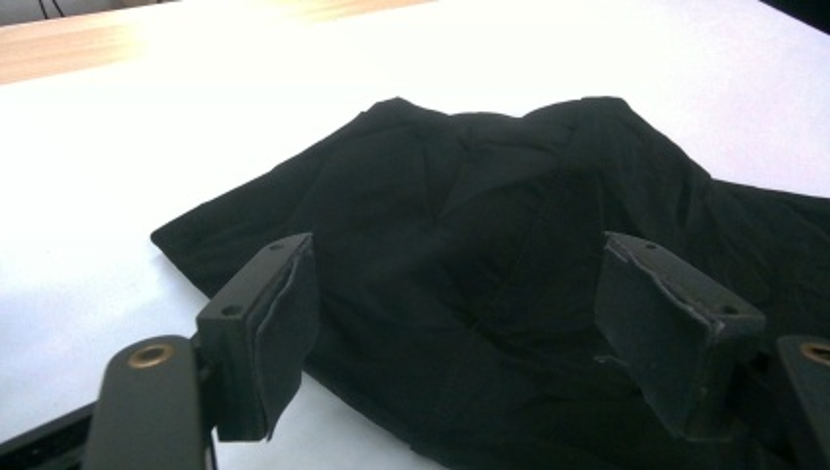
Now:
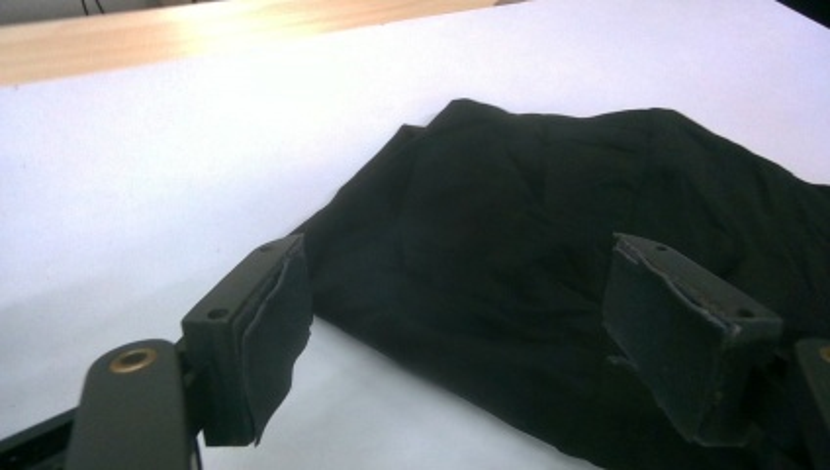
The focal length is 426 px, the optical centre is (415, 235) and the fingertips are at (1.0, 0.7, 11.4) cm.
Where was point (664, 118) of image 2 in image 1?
[594, 107]
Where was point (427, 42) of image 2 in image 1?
[375, 41]
